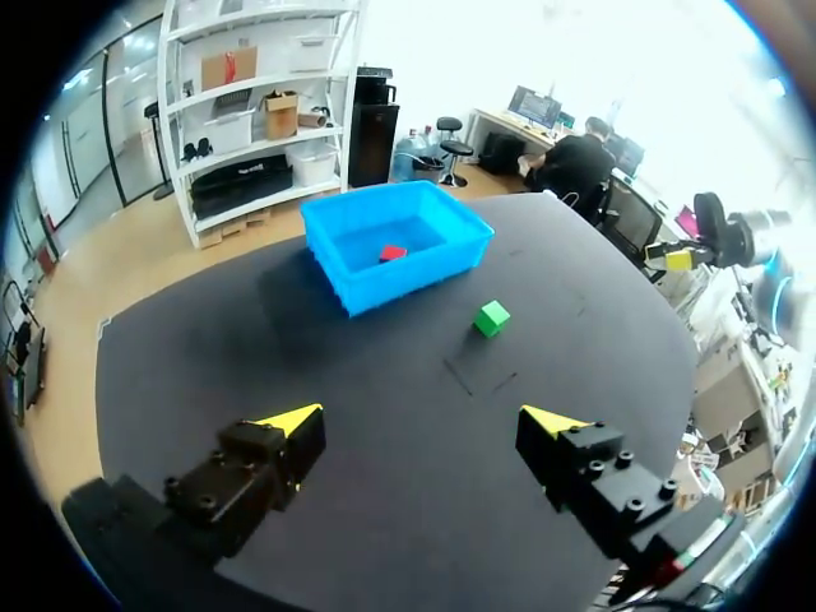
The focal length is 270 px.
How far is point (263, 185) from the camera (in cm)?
135.2
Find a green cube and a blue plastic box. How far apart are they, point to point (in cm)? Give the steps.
Green cube: at (491, 318), depth ≈ 31.4 cm
Blue plastic box: at (415, 217), depth ≈ 46.3 cm
Offset across the image ≈ 20.1 cm
Depth offset = 46.3 - 31.4 = 14.9 cm
Straight-line distance = √(offset across the image² + depth offset²) = √(20.1² + 14.9²) = 25.0 cm
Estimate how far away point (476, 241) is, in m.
0.348
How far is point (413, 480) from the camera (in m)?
0.211
